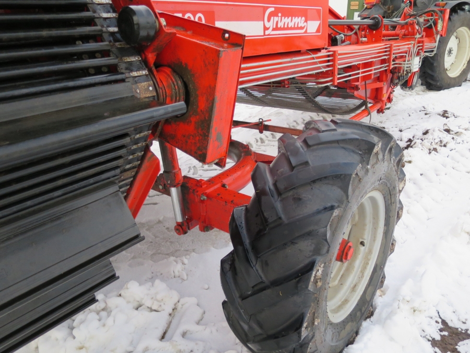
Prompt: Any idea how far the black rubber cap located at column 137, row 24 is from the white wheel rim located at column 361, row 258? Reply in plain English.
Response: I get 1.34 metres.

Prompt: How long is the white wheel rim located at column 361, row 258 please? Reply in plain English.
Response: around 0.59 metres

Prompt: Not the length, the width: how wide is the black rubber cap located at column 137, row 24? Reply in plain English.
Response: Something like 0.13 metres.

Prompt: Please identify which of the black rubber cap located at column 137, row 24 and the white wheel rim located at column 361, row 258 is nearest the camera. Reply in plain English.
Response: Pretty sure it's the black rubber cap.

